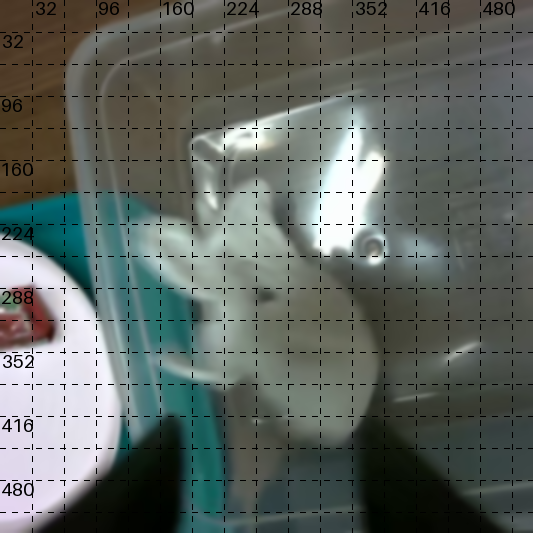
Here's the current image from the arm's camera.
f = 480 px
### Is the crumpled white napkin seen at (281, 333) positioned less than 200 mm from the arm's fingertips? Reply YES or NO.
YES.

